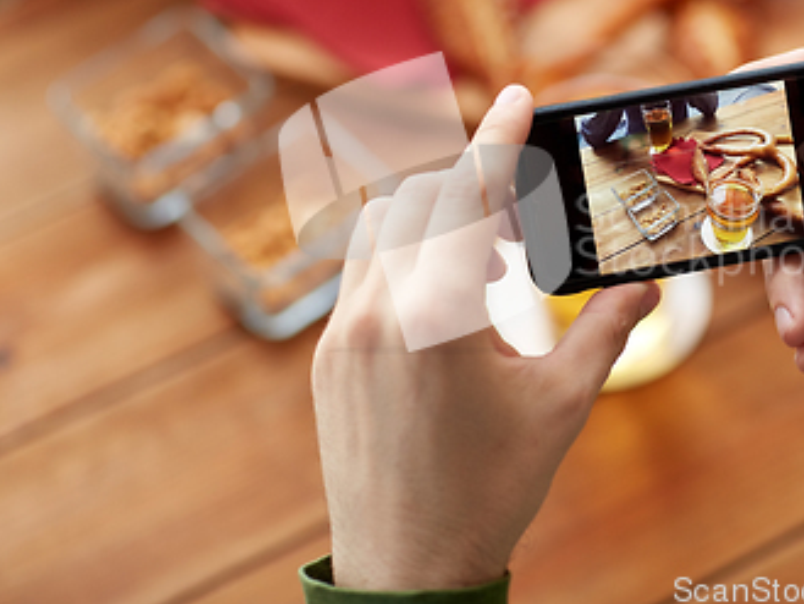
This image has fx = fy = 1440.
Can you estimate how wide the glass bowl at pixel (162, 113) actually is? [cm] approximately 9.3 cm
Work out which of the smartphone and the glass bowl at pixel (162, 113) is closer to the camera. the smartphone
